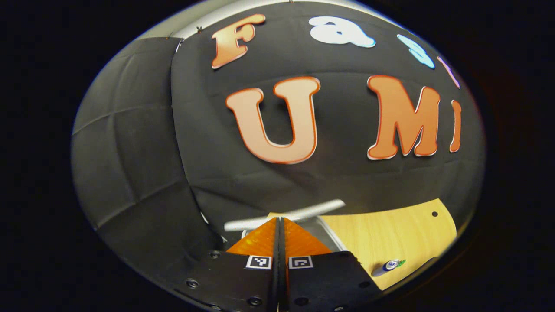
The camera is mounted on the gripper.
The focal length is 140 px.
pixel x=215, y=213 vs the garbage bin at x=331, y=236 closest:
The garbage bin at x=331, y=236.
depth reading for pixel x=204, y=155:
60.8 cm.
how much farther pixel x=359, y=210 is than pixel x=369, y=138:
20.5 cm.
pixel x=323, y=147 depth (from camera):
47.1 cm.
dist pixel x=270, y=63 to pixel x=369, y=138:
47.5 cm.
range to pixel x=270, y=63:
40.6 cm.
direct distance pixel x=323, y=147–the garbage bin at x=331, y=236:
33.2 cm.
